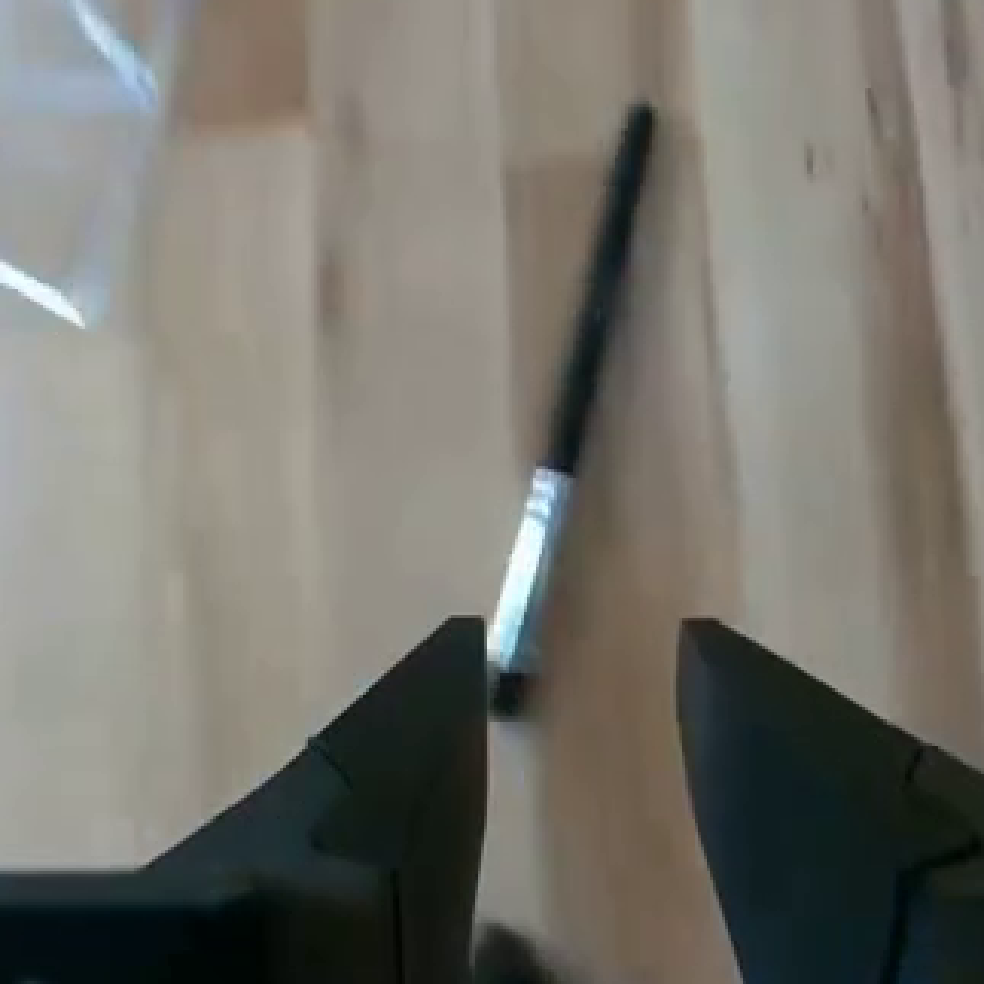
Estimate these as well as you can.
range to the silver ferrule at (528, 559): 21 cm.
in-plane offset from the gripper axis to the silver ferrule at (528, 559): 1 cm to the left; 3 cm down.
